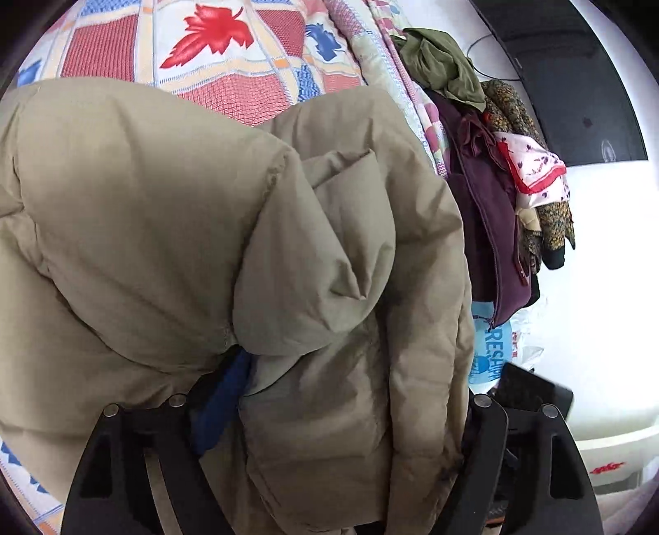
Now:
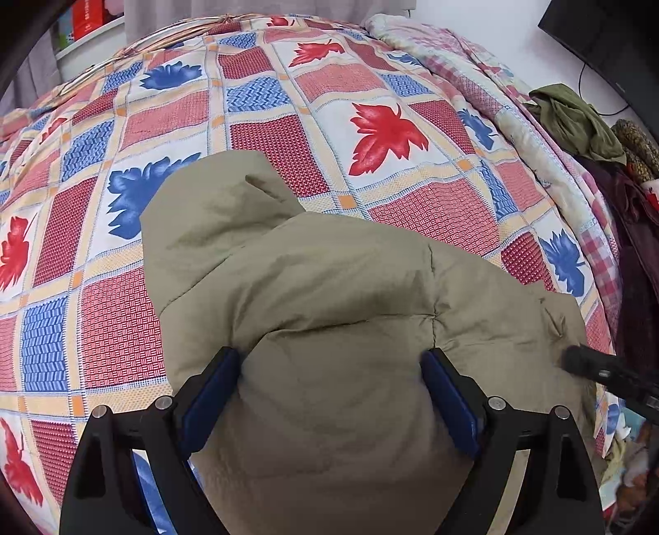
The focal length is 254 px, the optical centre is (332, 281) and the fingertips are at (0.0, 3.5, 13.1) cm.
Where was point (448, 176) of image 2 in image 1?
[257, 71]
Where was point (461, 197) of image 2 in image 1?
[263, 90]
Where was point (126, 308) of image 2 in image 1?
out of view
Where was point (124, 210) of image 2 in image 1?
out of view
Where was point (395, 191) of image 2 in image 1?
[195, 82]
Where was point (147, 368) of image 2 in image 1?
out of view
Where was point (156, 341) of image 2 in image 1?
out of view
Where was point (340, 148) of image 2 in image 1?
[162, 44]
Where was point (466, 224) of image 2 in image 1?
[257, 112]
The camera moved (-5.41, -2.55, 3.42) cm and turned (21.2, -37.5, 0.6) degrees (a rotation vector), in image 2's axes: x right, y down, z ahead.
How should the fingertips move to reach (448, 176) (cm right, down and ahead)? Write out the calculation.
Match in image 1: (257, 71)
Lens distortion: too large to triangulate
Estimated depth ~ 25.9 cm
Right of the camera ~ 13.7 cm
Down from the camera ~ -12.4 cm
From the fingertips = (right, down, depth) - fingertips = (13.7, -12.4, 25.9) - (0.0, 3.5, 13.1) = (13.7, -15.9, 12.8) cm
Between the fingers? no
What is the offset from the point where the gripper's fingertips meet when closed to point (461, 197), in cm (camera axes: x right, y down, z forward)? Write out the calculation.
Match in image 1: (263, 90)
Lens distortion: too large to triangulate
Estimated depth ~ 24.6 cm
Right of the camera ~ 14.5 cm
Down from the camera ~ -9.3 cm
From the fingertips = (right, down, depth) - fingertips = (14.5, -9.3, 24.6) - (0.0, 3.5, 13.1) = (14.5, -12.8, 11.5) cm
Between the fingers? no
